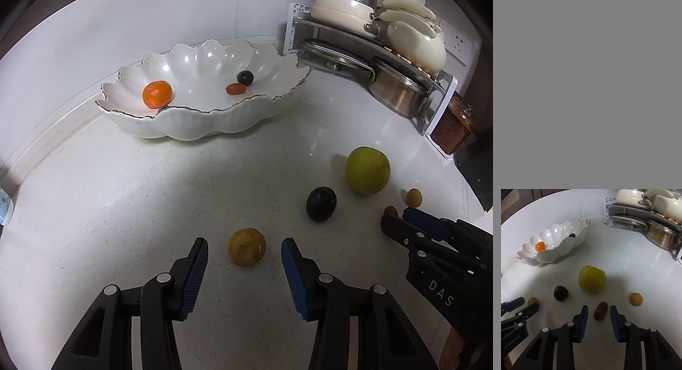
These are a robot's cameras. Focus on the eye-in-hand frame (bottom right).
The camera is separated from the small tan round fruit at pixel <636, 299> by 5.1 in.
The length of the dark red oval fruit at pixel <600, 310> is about 1.3 in.
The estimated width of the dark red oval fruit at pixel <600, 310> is 0.7 in.
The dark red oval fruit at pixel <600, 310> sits 5.0 in from the camera.
